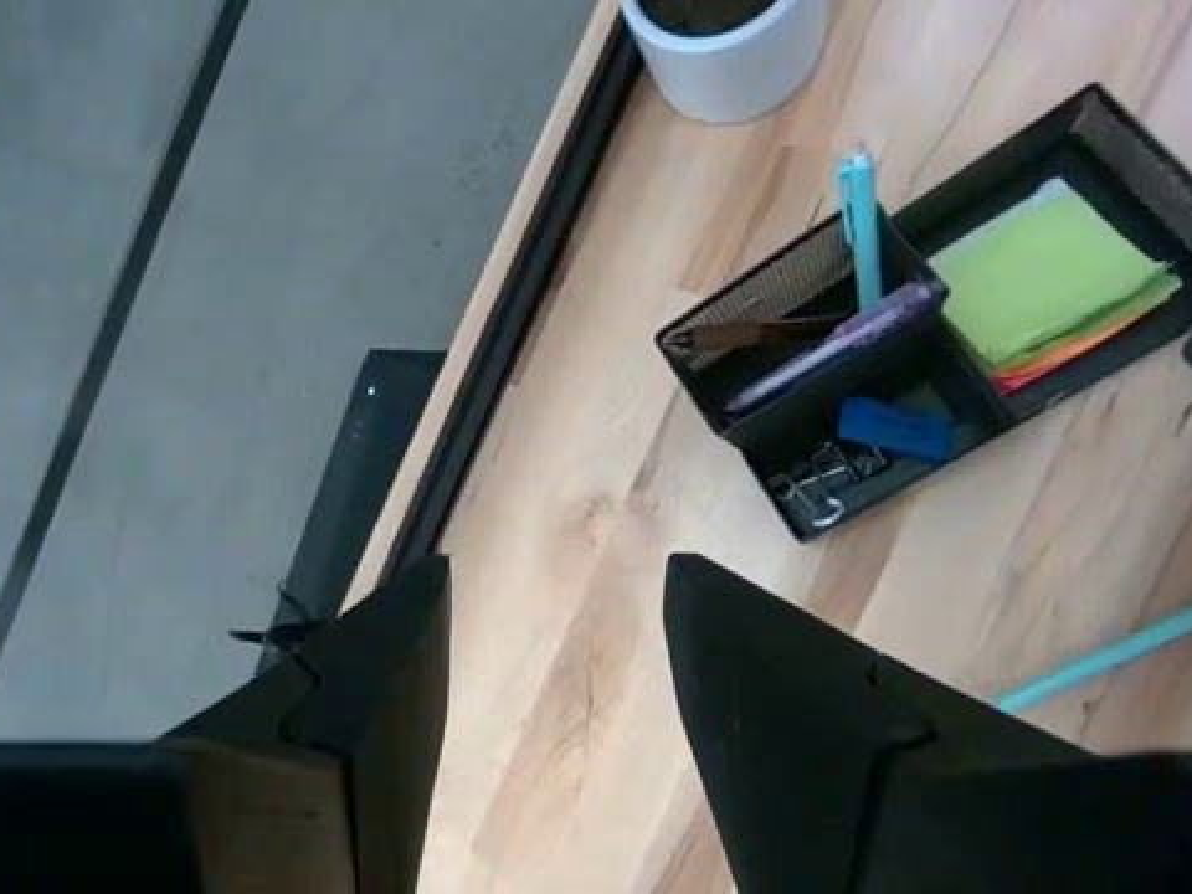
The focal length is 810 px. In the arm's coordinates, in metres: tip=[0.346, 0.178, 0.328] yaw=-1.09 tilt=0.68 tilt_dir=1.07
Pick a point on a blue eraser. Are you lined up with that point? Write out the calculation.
Blue eraser: at (902, 428)
Going straight down, the gripper lands at: (781, 613)
Offset right in the picture ≈ 0.063 m
Offset up in the picture ≈ 0.086 m
Picture right, in the arm's axes = (cos(yaw), sin(yaw)) = (cos(-1.09), sin(-1.09)) = (0.462, -0.887)
Picture up, in the arm's axes = (-sin(yaw), cos(yaw)) = (0.887, 0.462)
Move = offset right × picture right + offset up × picture up = 0.063 × (0.462, -0.887) + 0.086 × (0.887, 0.462) = (0.105, -0.016) m
Target = tip + move = (0.346, 0.178) + (0.105, -0.016) = (0.451, 0.162) m
Length of the move = √(0.105² + (-0.016)²) = 0.106 m
Lined up (within 0.02 m)? 0.106 ≥ 0.02, so no
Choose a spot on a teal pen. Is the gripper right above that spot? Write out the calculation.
Teal pen: at (857, 224)
Going straight down, the gripper lands at: (781, 613)
Offset right in the picture ≈ 0.049 m
Offset up in the picture ≈ 0.150 m
Picture right, in the arm's axes = (cos(yaw), sin(yaw)) = (cos(-1.09), sin(-1.09)) = (0.462, -0.887)
Picture up, in the arm's axes = (-sin(yaw), cos(yaw)) = (0.887, 0.462)
Move = offset right × picture right + offset up × picture up = 0.049 × (0.462, -0.887) + 0.150 × (0.887, 0.462) = (0.156, 0.026) m
Target = tip + move = (0.346, 0.178) + (0.156, 0.026) = (0.502, 0.204) m
Length of the move = √(0.156² + 0.026²) = 0.158 m
Lined up (within 0.02 m)? 0.158 ≥ 0.02, so no
